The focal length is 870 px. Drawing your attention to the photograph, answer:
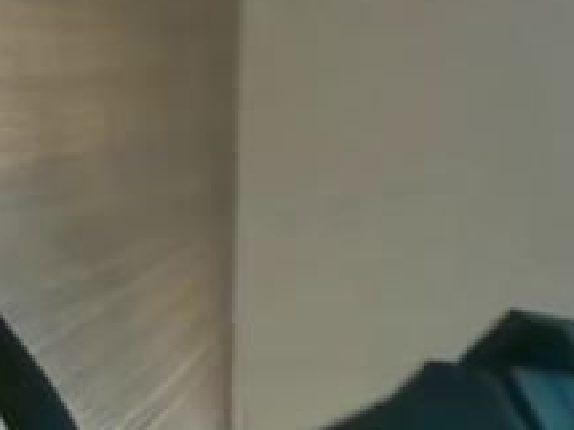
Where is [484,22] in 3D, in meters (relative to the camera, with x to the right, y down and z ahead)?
(0.173, -0.172, 0.847)

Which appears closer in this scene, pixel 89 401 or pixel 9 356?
pixel 9 356

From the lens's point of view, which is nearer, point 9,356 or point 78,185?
point 9,356

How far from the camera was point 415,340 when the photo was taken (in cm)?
91.3

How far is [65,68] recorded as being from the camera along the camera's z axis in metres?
0.551

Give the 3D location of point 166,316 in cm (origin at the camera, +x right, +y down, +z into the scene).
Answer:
(-10.7, 9.0, 75.7)

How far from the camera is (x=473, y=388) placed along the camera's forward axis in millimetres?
140

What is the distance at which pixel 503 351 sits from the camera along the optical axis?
160 mm

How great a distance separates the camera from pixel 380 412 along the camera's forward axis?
134mm

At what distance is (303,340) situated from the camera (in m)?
0.945

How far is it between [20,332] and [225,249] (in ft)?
1.325

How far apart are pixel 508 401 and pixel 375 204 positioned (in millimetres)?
760

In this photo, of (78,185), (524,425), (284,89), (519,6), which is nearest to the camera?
(524,425)

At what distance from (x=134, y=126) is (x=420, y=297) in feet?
1.238

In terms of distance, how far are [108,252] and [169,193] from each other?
4.91 inches

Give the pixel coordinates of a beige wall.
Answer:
(473,78)

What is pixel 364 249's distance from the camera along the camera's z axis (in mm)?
908

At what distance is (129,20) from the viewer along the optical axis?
2.103ft
